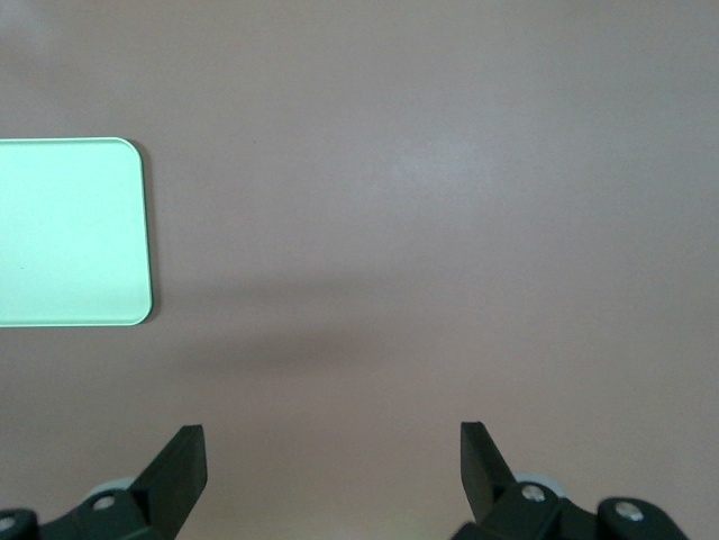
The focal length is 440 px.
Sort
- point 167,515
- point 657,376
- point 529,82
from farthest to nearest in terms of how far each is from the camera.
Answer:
point 657,376
point 529,82
point 167,515

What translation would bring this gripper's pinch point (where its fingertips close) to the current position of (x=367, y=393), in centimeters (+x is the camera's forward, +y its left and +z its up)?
(47.8, -1.9, -11.9)

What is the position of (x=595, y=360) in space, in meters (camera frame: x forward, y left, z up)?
(0.629, -0.340, -0.129)

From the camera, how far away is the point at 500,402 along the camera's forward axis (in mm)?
640

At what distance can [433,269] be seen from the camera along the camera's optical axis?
618 mm

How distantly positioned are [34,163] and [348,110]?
449 mm

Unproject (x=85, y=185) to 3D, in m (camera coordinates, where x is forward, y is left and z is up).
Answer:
(0.609, 0.390, 0.122)

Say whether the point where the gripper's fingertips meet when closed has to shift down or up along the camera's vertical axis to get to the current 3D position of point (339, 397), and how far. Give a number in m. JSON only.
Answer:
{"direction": "down", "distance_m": 0.126}

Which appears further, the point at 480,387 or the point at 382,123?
the point at 480,387

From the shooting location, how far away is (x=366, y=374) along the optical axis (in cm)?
63.8

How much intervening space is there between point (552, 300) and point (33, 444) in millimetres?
809

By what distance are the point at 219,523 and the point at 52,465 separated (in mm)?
273

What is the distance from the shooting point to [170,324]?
635mm

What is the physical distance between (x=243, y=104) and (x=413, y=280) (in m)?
0.341

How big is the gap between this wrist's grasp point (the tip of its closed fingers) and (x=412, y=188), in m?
0.482

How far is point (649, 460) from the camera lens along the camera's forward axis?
64.6cm

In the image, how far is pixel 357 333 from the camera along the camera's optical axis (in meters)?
0.631

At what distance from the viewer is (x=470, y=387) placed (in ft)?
2.092

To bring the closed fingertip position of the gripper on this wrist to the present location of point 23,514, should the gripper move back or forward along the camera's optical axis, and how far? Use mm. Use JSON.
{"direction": "back", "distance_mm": 65}

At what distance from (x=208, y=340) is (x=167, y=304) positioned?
0.257ft

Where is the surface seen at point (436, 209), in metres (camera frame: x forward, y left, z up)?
(0.608, -0.103, 0.086)

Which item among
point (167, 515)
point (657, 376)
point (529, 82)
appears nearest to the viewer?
point (167, 515)

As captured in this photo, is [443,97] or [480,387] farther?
[480,387]

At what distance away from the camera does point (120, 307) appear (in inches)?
24.72

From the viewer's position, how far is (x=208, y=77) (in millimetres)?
592

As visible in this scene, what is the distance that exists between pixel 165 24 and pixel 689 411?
926 millimetres

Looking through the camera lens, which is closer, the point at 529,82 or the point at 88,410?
the point at 529,82
